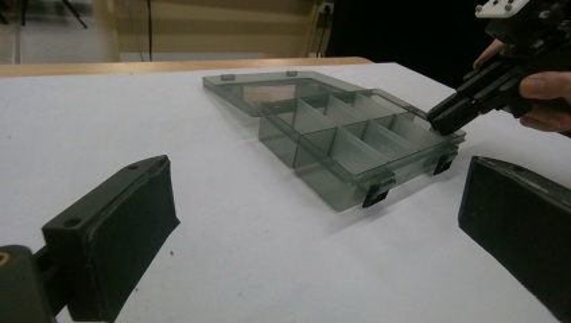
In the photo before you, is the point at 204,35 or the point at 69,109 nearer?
the point at 69,109

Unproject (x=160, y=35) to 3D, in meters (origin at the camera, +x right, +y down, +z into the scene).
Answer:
(-0.601, -0.613, 1.416)

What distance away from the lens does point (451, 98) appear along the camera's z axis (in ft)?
1.04

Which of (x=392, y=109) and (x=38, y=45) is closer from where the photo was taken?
(x=392, y=109)

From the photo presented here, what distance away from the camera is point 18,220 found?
183 millimetres

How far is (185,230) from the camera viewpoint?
0.655ft

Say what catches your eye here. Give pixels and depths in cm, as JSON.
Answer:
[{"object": "box", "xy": [303, 117], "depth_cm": 31.5}]

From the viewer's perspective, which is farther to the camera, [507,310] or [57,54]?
[57,54]

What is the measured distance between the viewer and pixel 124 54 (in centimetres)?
139.7

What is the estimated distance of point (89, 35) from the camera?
7.980 feet

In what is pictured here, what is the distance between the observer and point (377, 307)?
0.18 m

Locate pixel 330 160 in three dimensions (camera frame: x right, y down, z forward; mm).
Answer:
(37, 0, 231)

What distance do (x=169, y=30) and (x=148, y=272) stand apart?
4.972ft

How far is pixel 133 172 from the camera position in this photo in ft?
0.25

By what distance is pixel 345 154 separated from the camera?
27.6cm

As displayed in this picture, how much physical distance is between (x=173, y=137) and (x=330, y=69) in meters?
0.39

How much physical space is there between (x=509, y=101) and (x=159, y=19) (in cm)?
149.2

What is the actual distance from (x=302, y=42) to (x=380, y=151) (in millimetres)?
1690
